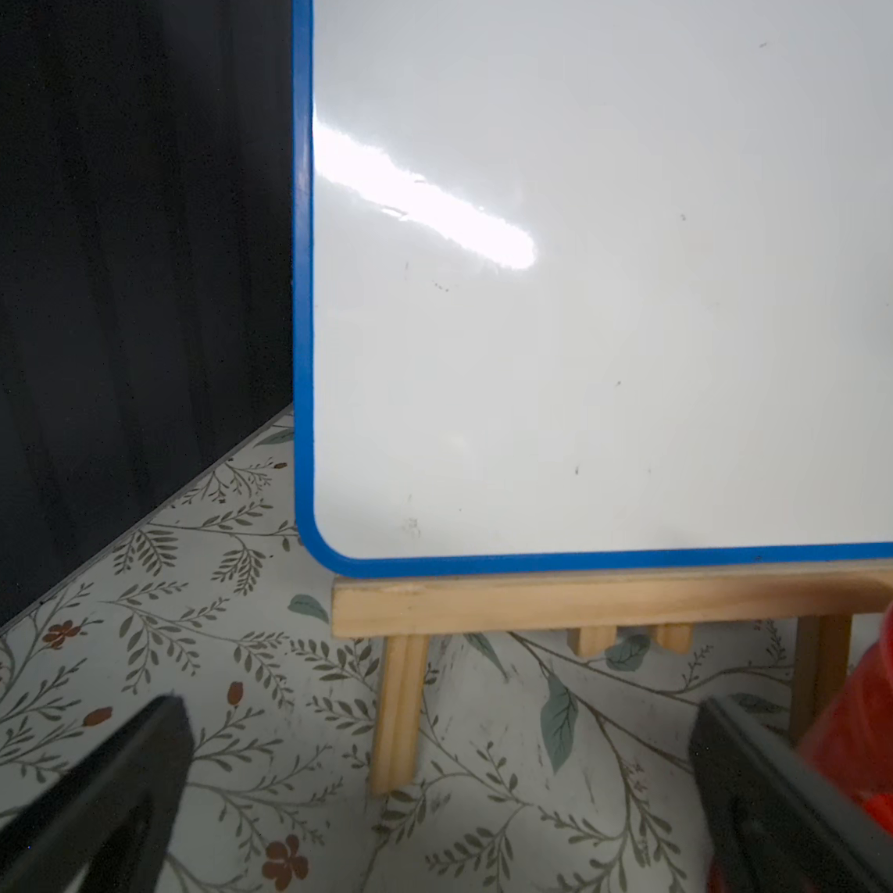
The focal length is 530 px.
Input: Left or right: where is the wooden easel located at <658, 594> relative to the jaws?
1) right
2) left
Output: 1
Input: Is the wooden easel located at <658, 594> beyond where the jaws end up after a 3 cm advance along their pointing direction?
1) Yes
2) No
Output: 1
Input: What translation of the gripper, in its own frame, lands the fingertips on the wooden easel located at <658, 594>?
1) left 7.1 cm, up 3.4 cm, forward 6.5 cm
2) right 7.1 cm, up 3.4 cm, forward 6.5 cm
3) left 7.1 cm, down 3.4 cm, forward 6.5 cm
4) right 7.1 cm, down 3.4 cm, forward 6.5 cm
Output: 4
